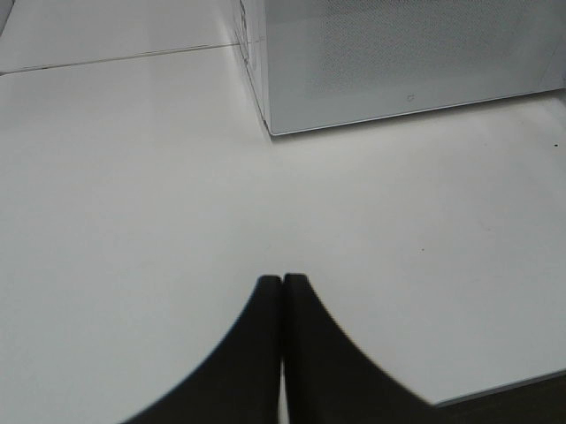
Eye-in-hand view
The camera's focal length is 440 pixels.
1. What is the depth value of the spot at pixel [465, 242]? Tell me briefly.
The spot at pixel [465, 242] appears at a camera distance of 16.9 in.
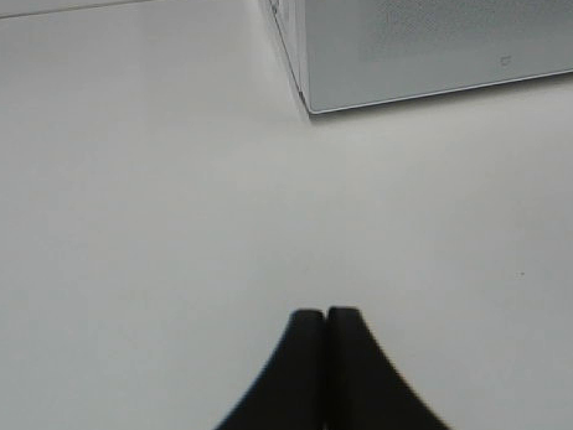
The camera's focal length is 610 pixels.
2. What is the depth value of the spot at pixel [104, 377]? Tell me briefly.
The spot at pixel [104, 377] appears at a camera distance of 15.7 in.
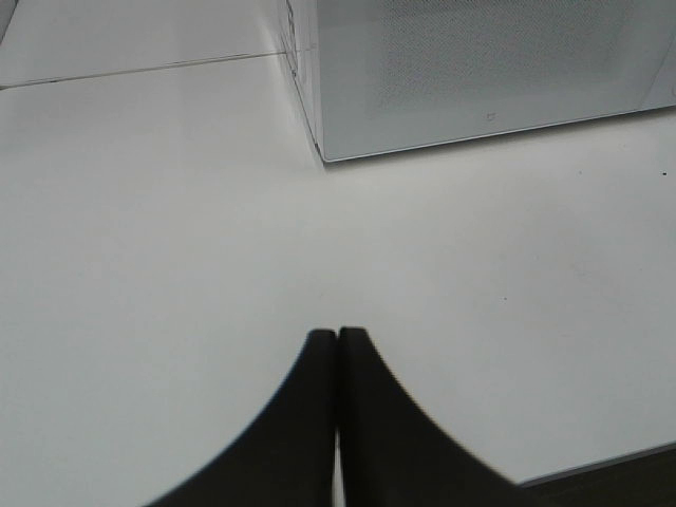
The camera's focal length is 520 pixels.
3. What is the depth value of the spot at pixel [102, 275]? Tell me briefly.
The spot at pixel [102, 275] appears at a camera distance of 18.0 in.
